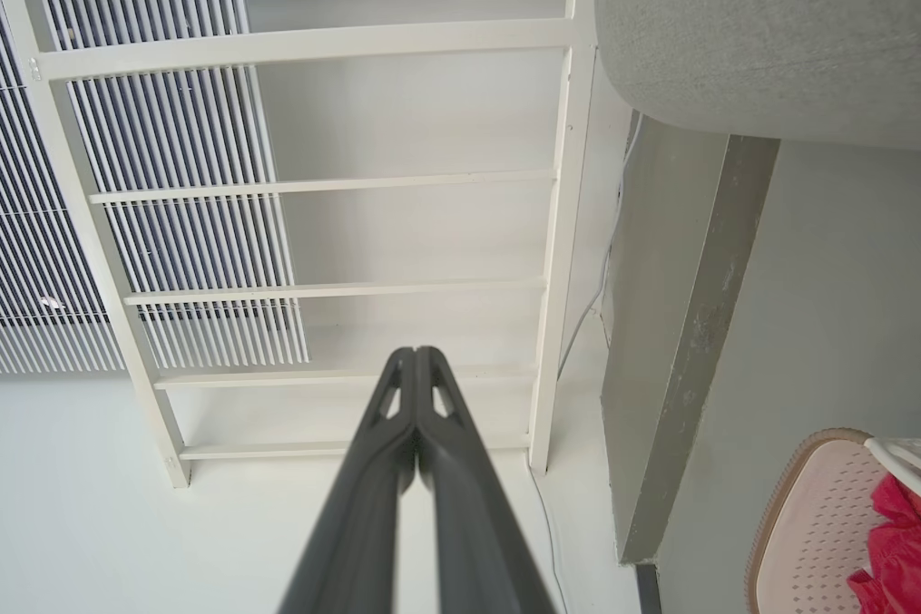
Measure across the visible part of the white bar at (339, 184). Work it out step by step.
Real span ≈ 80.9 cm
Edge pixels: (89, 198), (554, 173)
Span in the image = sqrt((554 - 89)^2 + (198 - 173)^2) = 466 px
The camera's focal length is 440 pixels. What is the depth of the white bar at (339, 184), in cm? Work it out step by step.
Depth = focal length * real span / span in the image = 440 * 80.9 / 466 = 76.4 cm
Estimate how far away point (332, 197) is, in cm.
99.2
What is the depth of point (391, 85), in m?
0.896
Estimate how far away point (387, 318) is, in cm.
110.9
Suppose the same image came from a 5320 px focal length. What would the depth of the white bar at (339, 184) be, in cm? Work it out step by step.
Depth = focal length * real span / span in the image = 5320 * 80.9 / 466 = 923.6 cm
